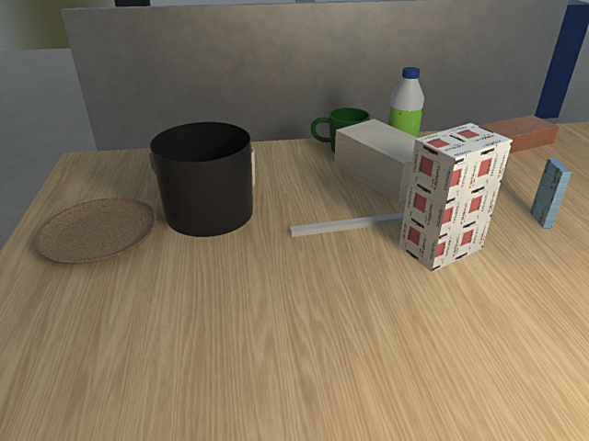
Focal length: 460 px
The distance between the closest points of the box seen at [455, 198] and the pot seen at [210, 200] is 22.6 cm.
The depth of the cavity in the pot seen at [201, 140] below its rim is 11.7 cm.
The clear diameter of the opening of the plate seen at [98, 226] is 15.8 cm.
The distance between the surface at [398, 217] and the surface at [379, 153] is 11.5 cm.
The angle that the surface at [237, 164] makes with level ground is 90 deg.
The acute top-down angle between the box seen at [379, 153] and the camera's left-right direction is 55 deg.
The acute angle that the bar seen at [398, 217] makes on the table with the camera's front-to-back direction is 78 deg.
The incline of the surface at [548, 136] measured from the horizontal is 90 deg.
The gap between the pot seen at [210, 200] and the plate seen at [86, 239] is 1.2 cm.
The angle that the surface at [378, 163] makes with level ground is 90 deg.
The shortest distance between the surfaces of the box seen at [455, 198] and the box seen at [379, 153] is 9.0 cm.
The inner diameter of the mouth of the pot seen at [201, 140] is 14.0 cm.
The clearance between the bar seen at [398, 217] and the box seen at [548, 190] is 18.3 cm.
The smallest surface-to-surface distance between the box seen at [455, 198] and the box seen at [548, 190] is 11.8 cm.
